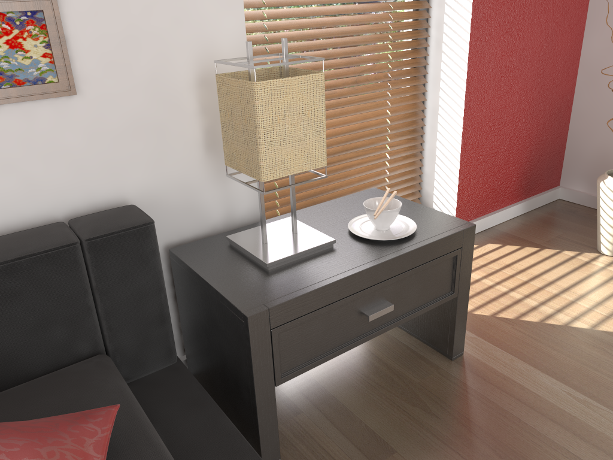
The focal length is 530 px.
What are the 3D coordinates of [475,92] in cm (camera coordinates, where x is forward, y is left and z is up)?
(208, -66, 54)

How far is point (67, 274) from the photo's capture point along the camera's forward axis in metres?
1.07

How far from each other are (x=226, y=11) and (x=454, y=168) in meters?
1.24

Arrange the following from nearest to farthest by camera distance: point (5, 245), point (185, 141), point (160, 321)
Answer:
point (5, 245)
point (160, 321)
point (185, 141)

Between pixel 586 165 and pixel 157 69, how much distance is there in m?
2.15

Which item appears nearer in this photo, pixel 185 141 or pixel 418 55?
pixel 185 141

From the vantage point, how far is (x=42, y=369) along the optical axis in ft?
3.61

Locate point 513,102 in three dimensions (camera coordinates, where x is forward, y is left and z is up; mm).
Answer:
(2249, -879, 542)

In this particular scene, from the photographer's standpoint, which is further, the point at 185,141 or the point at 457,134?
the point at 457,134

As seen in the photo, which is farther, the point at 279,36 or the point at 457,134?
the point at 457,134

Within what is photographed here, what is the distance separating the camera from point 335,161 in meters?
2.00

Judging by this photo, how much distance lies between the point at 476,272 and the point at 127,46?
4.81 ft

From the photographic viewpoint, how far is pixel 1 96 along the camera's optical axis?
3.48ft

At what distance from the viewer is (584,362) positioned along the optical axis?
1527mm

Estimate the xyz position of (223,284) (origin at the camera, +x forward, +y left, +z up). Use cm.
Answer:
(117, 18, -12)

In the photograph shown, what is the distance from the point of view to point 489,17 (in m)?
2.00

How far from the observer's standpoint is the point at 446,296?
144cm

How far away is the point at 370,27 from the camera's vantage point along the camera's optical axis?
1918 mm

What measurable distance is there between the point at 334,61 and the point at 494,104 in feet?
2.44

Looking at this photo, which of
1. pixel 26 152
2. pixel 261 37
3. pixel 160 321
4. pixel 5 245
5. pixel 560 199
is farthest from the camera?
pixel 560 199

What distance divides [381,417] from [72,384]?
2.45 ft

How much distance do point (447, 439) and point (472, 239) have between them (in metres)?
0.51

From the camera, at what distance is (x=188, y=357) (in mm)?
1460
